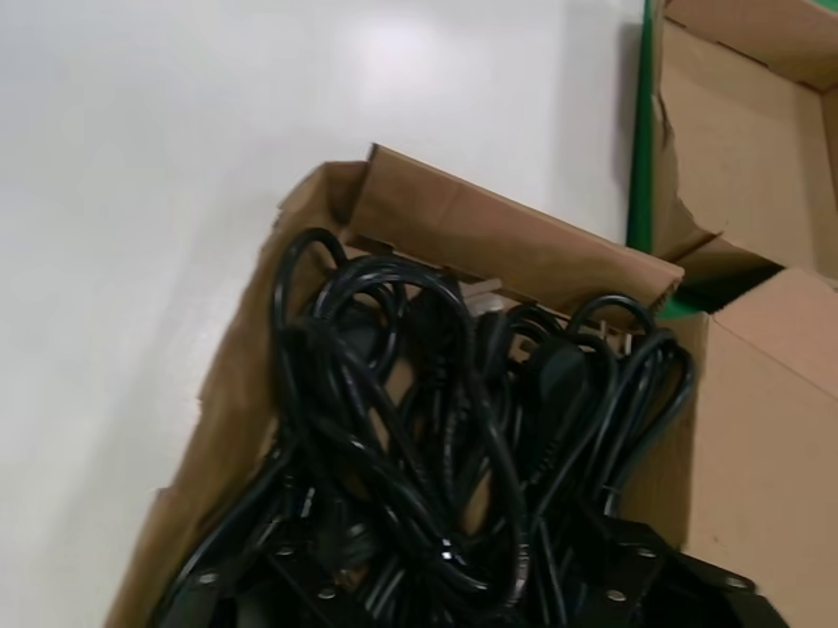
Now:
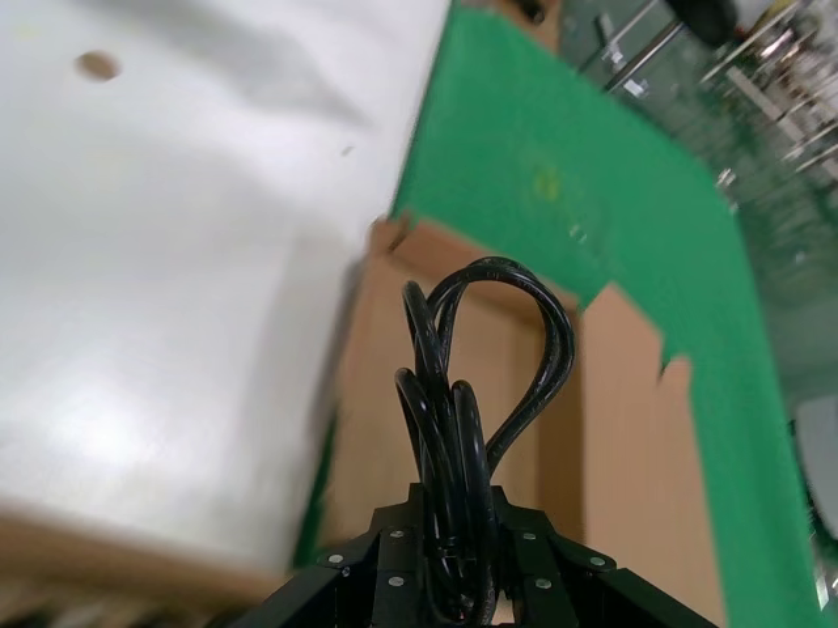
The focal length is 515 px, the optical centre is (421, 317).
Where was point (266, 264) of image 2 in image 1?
[545, 28]
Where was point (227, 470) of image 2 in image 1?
[553, 203]
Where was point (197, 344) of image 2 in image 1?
[504, 96]
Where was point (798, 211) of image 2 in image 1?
out of view
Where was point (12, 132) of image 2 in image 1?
out of view
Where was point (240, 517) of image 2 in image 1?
hidden
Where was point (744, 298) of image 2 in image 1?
out of view
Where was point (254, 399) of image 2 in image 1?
[562, 145]
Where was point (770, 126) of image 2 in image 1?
out of view
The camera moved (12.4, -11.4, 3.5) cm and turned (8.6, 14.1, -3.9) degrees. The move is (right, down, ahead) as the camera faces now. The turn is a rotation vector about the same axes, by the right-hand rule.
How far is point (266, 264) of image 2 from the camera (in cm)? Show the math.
Match in image 1: (545, 28)
Lens distortion: small
With the camera's turn undone = (545, 28) rotated by (-8.6, -14.1, 3.9) degrees = (427, 133)
Disparity in x = 427 − 266 = 161 px
Pixels from centre = 427 − 421 = 6 px
Depth = (focal length × move right − pixels from centre × move ahead) ÷ disparity = (515 × 12.4 − 6 × 3.5) ÷ 161 = (6386 − 21) ÷ 161 = 6365 ÷ 161 = 39.5 cm
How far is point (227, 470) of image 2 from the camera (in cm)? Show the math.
Match in image 1: (553, 203)
Lens distortion: small
With the camera's turn undone = (553, 203) rotated by (-8.6, -14.1, 3.9) degrees = (426, 289)
Disparity in x = 426 − 227 = 199 px
Pixels from centre = 426 − 421 = 5 px
Depth = (focal length × move right − pixels from centre × move ahead) ÷ disparity = (515 × 12.4 − 5 × 3.5) ÷ 199 = (6386 − 17.5) ÷ 199 = 6368.5 ÷ 199 = 32.0 cm
